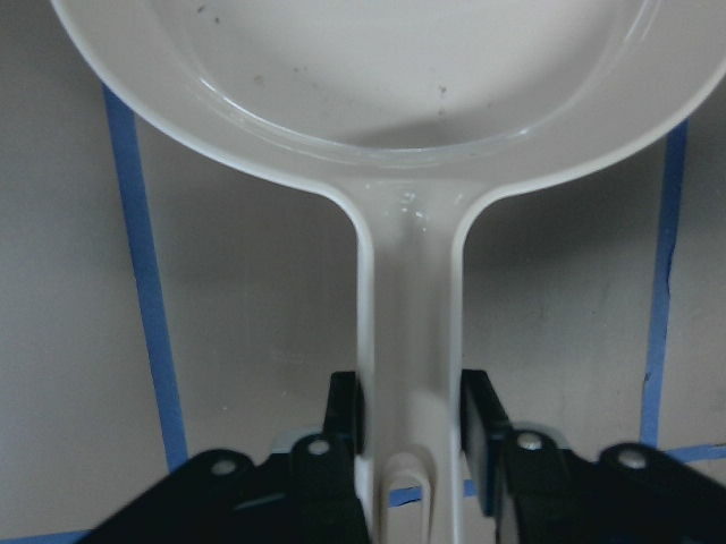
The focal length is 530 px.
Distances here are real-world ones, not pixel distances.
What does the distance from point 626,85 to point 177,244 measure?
18.5cm

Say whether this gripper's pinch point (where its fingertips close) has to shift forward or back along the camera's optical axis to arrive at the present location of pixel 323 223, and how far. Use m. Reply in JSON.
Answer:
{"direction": "forward", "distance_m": 0.073}

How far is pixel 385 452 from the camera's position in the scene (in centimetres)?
15.9

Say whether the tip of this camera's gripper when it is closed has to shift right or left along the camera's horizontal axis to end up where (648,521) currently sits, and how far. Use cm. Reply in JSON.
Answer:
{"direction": "right", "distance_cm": 4.0}

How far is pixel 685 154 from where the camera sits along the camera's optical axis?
0.247 meters

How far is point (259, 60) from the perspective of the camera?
0.635ft

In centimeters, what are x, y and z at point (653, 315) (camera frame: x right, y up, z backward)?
(14.1, -2.3, -26.6)

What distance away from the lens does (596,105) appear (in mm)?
194

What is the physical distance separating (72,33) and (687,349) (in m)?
0.297

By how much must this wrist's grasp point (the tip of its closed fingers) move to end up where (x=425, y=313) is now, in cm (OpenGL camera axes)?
(0.5, 2.6, -0.2)

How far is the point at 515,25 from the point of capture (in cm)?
19.8

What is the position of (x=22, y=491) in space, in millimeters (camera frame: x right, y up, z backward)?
(-161, -101, -242)

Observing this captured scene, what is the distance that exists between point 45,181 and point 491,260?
0.630 feet

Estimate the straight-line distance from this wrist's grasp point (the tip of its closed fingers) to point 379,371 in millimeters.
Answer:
12

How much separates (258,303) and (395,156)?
0.296 feet

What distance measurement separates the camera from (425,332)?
0.161 meters

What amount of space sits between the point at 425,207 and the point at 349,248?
0.254 feet

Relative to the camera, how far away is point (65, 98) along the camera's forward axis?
20.6 centimetres

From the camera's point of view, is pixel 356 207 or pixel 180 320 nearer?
pixel 356 207

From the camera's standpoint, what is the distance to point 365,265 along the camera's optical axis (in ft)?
0.525

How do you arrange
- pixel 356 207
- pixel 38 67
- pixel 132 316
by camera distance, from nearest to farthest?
pixel 356 207 → pixel 38 67 → pixel 132 316

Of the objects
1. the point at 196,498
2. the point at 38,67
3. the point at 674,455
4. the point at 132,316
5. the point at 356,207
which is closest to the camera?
the point at 196,498

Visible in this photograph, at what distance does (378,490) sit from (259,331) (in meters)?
0.103

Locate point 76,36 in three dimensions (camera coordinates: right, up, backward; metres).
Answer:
(-0.082, 0.065, -0.147)

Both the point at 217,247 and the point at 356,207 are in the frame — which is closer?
the point at 356,207

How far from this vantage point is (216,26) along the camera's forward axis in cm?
18.6

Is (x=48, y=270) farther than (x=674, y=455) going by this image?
No
